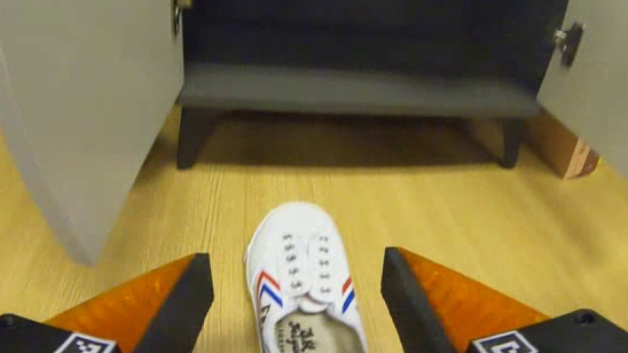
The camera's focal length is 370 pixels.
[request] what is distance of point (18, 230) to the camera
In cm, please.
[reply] 32.2 cm
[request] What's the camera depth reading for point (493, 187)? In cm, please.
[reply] 47.6 cm
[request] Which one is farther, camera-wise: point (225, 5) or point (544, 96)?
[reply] Point (225, 5)
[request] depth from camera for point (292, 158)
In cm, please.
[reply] 49.3 cm
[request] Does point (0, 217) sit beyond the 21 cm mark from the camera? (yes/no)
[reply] Yes
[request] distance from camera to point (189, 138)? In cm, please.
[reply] 42.7 cm
